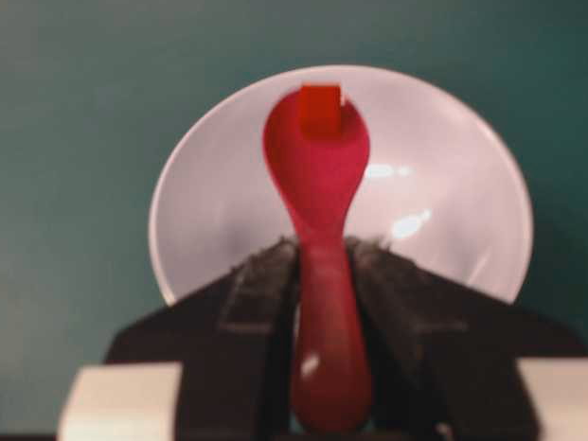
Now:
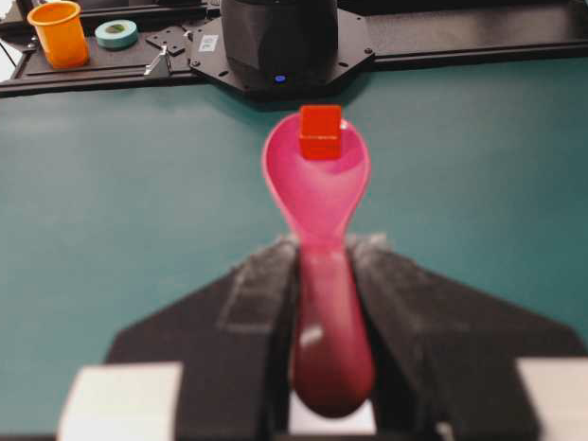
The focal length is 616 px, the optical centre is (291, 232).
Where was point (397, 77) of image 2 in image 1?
out of view
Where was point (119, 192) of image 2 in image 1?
out of view
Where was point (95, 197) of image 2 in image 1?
out of view
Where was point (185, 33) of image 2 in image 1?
out of view
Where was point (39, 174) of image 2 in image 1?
out of view
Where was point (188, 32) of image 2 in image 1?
out of view
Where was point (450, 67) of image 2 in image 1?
out of view
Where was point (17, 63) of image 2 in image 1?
out of view
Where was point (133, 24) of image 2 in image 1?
out of view
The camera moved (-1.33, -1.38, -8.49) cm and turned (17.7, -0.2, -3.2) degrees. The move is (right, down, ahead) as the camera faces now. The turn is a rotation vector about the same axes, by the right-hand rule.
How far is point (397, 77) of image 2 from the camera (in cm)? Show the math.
Same point in image 1: out of view, so can't triangulate
Depth by eye ≈ 67.9 cm
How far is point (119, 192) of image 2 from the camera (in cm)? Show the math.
Same point in image 1: out of view, so can't triangulate
Depth by eye ≈ 55.4 cm
